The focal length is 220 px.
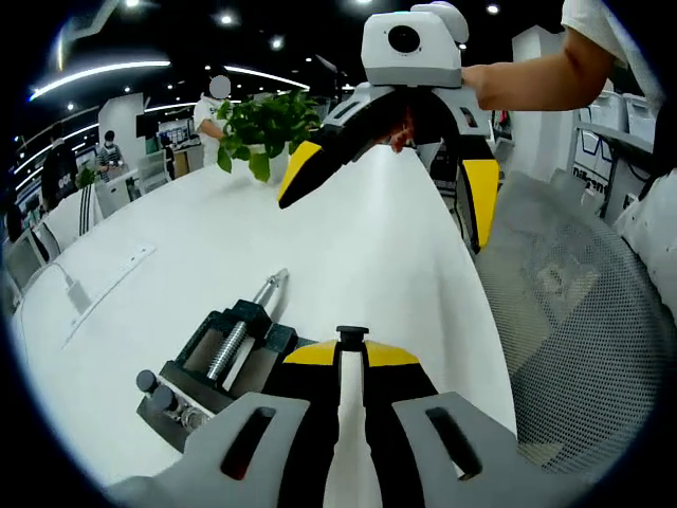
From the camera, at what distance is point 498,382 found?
147 millimetres

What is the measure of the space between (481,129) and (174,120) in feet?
21.647

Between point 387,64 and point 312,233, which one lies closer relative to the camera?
point 387,64

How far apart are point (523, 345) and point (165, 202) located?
950 mm

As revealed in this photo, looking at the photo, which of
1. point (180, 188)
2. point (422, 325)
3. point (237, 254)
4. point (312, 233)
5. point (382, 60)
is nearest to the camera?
point (382, 60)

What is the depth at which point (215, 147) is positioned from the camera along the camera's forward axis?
1.199 metres

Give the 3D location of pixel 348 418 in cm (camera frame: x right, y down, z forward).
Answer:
(0.1, 13.2, 13.6)

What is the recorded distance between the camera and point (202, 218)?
44.7 centimetres

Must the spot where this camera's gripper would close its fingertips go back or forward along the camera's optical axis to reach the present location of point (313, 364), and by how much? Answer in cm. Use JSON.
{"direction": "back", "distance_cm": 3.2}

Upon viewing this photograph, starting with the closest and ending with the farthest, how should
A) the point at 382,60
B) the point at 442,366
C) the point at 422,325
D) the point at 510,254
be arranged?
the point at 382,60 → the point at 442,366 → the point at 422,325 → the point at 510,254

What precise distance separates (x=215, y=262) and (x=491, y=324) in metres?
0.388

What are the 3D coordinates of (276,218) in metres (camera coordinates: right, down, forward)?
(-0.143, -0.059, 0.439)

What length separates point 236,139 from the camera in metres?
0.537

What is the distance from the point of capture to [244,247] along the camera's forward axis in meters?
0.343

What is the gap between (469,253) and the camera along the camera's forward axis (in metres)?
0.351

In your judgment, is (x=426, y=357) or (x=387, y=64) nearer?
(x=387, y=64)

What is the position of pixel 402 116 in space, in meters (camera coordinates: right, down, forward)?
(0.049, -0.114, 0.168)

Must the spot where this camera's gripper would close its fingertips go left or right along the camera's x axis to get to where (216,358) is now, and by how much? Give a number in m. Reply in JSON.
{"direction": "left", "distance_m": 0.105}

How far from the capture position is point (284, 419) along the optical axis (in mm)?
49

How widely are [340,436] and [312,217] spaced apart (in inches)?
15.26

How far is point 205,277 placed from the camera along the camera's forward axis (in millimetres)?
270

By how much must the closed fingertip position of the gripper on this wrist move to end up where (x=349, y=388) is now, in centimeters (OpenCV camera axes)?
(-0.1, 5.9, 4.4)

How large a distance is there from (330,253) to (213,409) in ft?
0.868

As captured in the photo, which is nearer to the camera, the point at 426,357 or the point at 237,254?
the point at 426,357

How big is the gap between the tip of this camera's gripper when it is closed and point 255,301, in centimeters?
12.0

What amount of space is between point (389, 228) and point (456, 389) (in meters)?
0.309

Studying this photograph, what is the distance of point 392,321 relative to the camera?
0.740 ft
